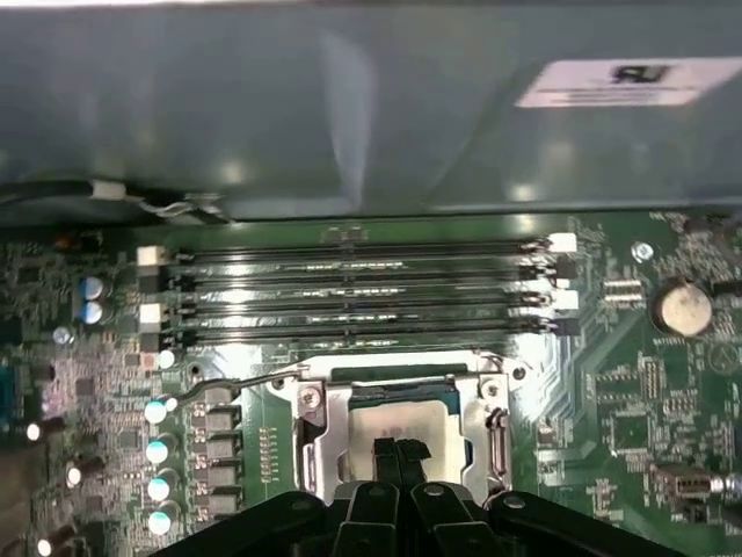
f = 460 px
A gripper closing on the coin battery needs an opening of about 2.3 cm.
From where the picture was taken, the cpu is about 17.2 cm away.
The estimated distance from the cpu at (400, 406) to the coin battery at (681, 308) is 11.6 cm.
